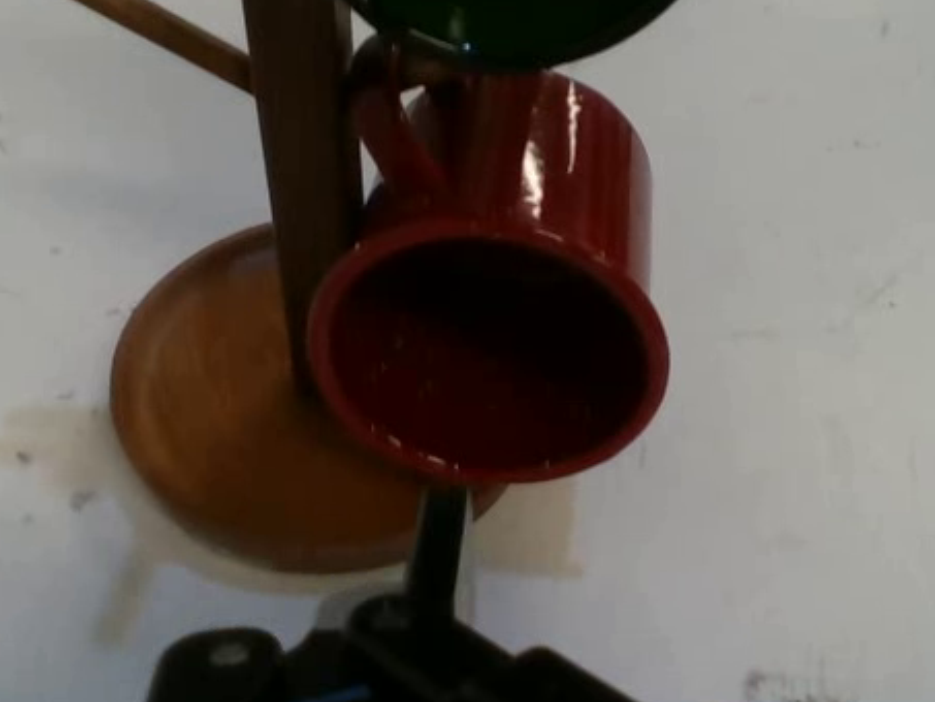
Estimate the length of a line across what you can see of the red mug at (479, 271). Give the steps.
True size ≈ 7.8 cm
Edges: (352, 250), (649, 300)
Apparent size = √((649 − 352)² + (300 − 250)²) = 301 px
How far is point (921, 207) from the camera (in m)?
0.521
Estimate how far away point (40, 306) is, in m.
0.470
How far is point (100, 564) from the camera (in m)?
0.396
